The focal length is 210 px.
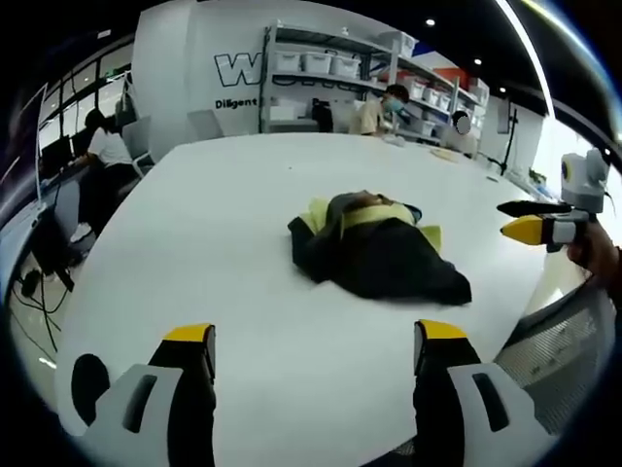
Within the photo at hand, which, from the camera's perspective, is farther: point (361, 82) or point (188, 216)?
point (361, 82)

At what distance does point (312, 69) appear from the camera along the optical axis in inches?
64.44

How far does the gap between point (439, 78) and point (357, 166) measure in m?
3.174

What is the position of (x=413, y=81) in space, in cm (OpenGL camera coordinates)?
(139.0, 216.5, -209.1)

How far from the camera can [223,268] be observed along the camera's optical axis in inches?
9.52

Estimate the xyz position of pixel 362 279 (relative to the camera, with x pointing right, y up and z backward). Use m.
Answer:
(0.053, -0.053, -0.231)

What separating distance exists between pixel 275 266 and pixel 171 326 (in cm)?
14.9

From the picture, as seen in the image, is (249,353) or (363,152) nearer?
(249,353)

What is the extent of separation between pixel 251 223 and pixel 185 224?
0.403 ft

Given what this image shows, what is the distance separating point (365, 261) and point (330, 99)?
2.898 metres

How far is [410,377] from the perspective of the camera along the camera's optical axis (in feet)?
0.481

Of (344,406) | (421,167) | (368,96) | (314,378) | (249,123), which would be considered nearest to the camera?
(344,406)

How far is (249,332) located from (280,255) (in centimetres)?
11.6

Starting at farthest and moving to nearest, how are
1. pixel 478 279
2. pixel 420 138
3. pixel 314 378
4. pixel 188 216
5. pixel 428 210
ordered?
pixel 420 138 → pixel 428 210 → pixel 188 216 → pixel 478 279 → pixel 314 378

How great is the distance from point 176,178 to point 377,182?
21.86 inches

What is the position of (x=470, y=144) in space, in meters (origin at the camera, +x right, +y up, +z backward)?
(1.730, 0.994, -1.658)

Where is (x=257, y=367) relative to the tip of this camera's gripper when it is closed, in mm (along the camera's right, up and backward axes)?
(-50, -69, -27)

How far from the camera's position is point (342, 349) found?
173mm

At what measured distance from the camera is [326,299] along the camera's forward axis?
0.727ft

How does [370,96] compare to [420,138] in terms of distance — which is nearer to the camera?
[370,96]

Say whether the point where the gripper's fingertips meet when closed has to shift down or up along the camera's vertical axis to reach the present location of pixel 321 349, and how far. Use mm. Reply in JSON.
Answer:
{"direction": "down", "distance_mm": 58}

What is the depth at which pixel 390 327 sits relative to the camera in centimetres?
19.4

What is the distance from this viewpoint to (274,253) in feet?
0.897

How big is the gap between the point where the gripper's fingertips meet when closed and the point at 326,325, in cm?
8.3

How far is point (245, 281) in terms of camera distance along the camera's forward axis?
23.0 cm

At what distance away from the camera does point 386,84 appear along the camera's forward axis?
2.079 m

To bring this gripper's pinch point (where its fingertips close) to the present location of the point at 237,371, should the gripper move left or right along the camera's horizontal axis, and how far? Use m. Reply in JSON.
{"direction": "left", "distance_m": 0.067}
